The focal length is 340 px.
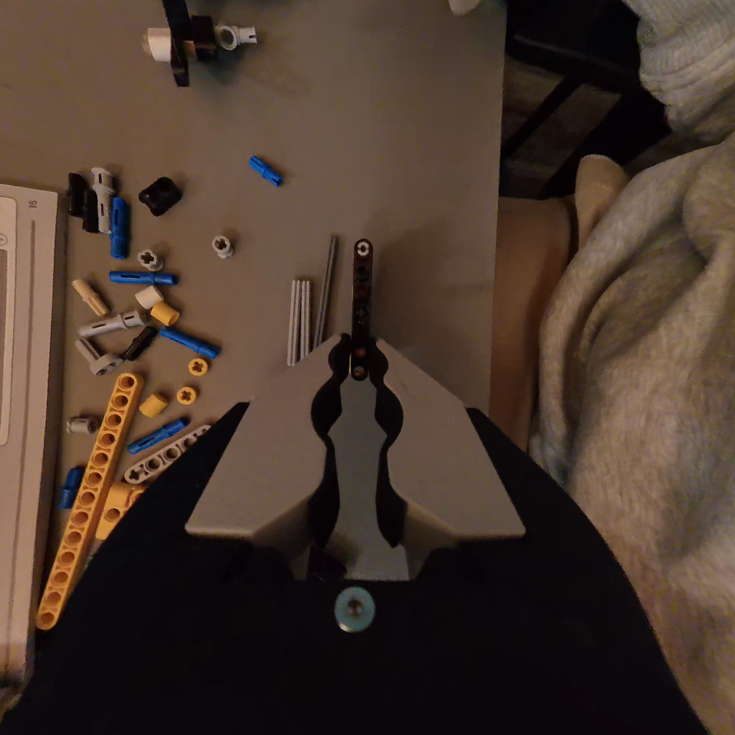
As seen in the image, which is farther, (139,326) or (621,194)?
(621,194)

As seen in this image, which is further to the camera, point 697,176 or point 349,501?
point 697,176

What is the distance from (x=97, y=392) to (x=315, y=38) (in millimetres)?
188

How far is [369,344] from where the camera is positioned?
0.456ft

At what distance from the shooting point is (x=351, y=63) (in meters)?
0.168

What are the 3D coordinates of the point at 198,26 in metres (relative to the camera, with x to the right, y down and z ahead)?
(-0.070, -0.140, 0.143)

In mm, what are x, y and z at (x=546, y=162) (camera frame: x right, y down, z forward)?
(516, -590, 1018)

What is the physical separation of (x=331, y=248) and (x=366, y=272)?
3.4cm

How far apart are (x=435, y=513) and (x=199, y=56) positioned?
7.26 inches

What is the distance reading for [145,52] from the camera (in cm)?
14.6

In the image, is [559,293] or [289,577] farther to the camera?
[559,293]

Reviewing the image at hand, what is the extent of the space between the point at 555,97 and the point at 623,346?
0.722m

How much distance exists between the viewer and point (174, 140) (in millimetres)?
150

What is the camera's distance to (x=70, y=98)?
0.141 metres

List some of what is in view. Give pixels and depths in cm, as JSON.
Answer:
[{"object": "thin black beam", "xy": [361, 294], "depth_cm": 13.7}, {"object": "long yellow beam", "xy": [93, 492], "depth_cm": 13.4}]

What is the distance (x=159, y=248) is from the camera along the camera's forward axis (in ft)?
0.484

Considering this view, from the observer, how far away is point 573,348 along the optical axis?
20.7 cm

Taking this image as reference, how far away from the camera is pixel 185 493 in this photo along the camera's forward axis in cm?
7.0
